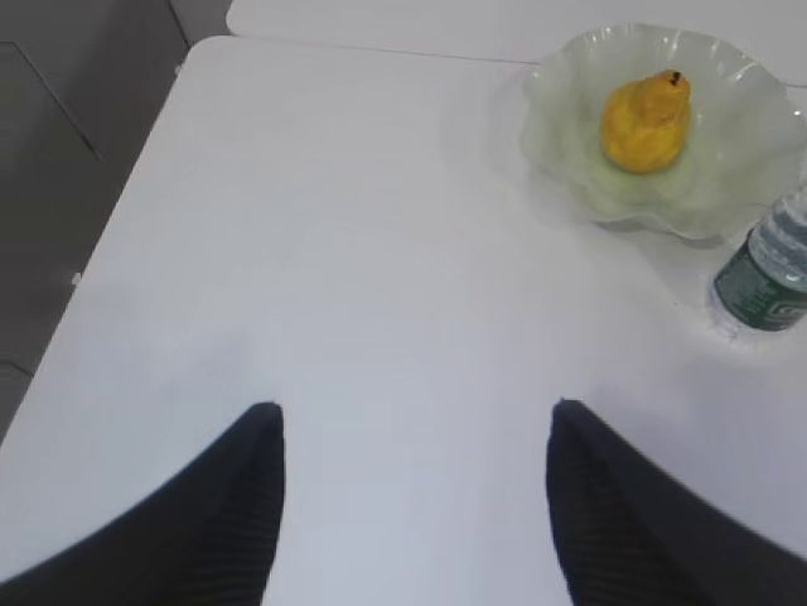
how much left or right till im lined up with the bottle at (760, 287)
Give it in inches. 8.6 to the right
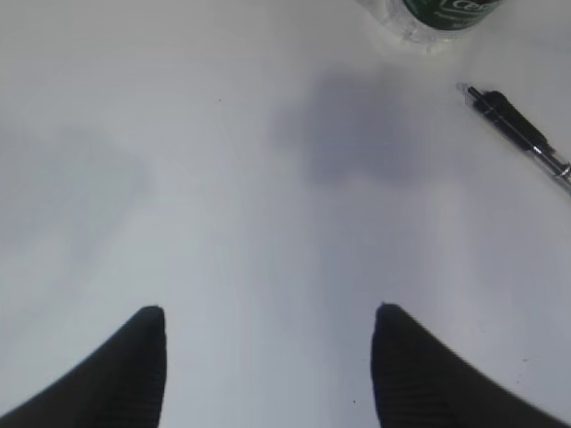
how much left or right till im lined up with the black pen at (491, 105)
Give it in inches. 5.3 to the right
